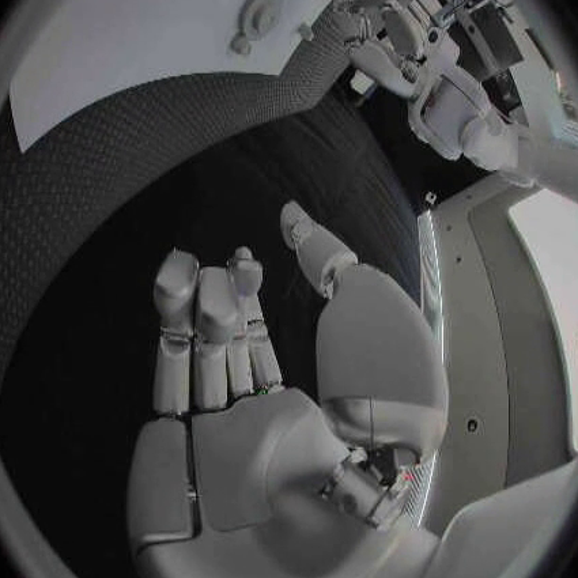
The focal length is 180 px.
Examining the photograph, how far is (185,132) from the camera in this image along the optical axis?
20.4cm

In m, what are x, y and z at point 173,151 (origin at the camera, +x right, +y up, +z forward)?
(-0.173, 0.165, 0.211)

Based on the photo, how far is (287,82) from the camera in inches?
12.06

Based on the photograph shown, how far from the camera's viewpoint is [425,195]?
7.486ft

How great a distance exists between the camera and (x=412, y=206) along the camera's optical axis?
7.838ft

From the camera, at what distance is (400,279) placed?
1.531 metres

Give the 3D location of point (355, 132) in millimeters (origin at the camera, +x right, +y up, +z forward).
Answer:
(715, 1323, 1597)

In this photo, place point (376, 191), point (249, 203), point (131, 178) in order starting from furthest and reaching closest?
point (376, 191) → point (249, 203) → point (131, 178)

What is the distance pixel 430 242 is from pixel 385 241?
1336mm

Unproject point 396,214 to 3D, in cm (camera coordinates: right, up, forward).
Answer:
(121.6, 67.0, 179.8)

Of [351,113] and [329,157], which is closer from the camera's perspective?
[329,157]

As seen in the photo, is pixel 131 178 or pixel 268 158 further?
pixel 268 158

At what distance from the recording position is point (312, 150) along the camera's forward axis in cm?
109.1

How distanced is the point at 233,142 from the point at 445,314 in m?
2.336

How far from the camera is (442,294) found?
5.641ft

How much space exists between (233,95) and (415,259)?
2.402m

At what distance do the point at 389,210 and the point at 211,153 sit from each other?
173.4 centimetres

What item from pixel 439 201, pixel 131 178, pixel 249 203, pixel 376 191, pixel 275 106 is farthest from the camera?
pixel 439 201

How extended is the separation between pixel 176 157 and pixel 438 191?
3306mm

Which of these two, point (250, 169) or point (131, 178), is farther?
point (250, 169)

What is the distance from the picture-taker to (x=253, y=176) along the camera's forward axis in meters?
0.790

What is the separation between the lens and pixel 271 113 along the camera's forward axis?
0.383 m

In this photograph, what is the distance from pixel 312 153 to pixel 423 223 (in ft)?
7.618
